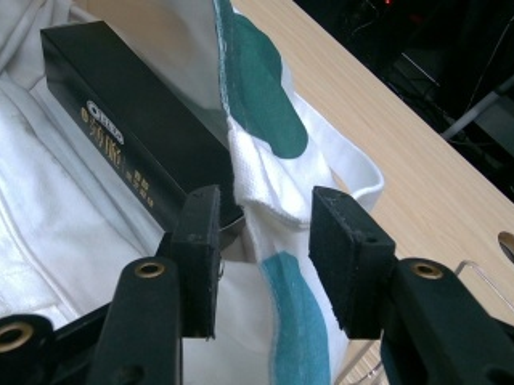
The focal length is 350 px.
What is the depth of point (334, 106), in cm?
42.1
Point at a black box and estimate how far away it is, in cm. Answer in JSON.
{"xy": [159, 148], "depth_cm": 21.3}
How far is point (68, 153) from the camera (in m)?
0.230
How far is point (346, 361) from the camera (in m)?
0.236
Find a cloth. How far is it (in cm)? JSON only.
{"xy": [50, 226], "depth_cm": 20.1}
